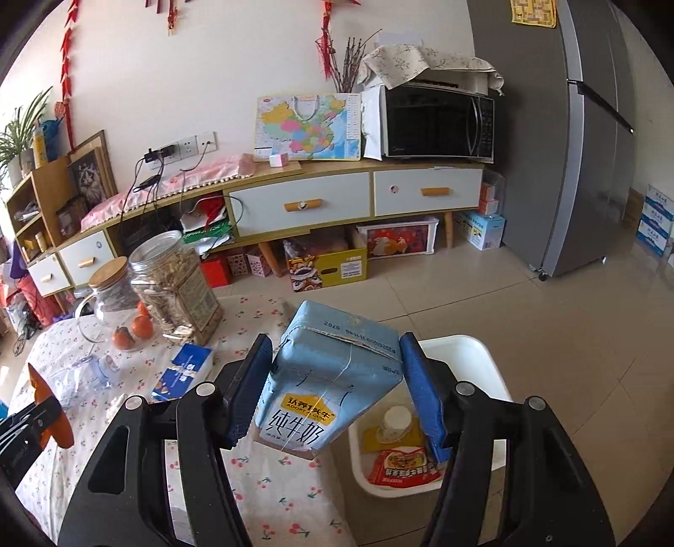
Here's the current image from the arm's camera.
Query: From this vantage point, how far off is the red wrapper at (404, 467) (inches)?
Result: 14.9 inches
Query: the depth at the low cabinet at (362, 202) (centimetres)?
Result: 88.6 centimetres
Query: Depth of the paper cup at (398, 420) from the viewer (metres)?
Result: 0.435 metres
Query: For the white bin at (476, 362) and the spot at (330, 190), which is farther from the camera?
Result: The spot at (330, 190)
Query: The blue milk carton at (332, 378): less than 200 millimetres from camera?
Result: Yes
